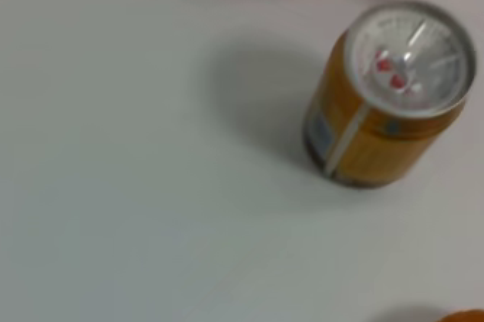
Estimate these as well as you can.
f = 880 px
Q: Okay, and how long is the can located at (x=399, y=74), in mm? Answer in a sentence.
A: At full length, the can located at (x=399, y=74) measures close to 101mm.
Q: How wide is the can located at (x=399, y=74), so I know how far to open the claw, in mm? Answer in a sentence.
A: In reality, the can located at (x=399, y=74) is 61mm wide.
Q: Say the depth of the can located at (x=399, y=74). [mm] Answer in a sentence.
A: Measured from the camera, the can located at (x=399, y=74) is 391mm away.
